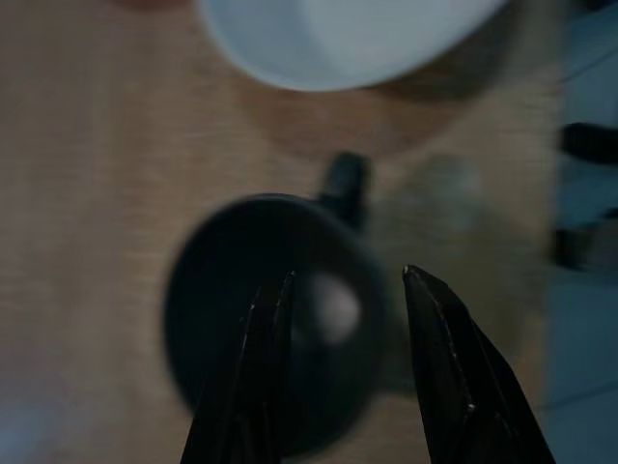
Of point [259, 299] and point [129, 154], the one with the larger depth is point [129, 154].
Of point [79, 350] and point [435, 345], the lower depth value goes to point [435, 345].
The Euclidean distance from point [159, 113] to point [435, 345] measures 9.4 in.
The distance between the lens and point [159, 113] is 10.2 in.
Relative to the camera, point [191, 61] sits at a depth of 9.9 in.
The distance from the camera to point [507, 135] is 6.9 in.
